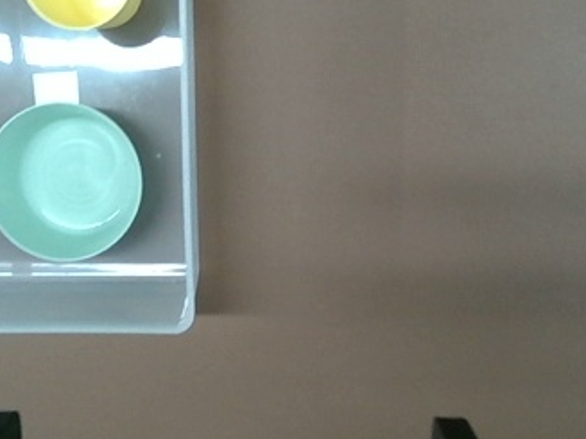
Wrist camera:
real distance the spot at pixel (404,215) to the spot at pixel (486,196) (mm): 68
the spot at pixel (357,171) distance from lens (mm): 557
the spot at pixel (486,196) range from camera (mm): 561
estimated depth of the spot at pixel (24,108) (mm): 551
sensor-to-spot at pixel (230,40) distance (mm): 541
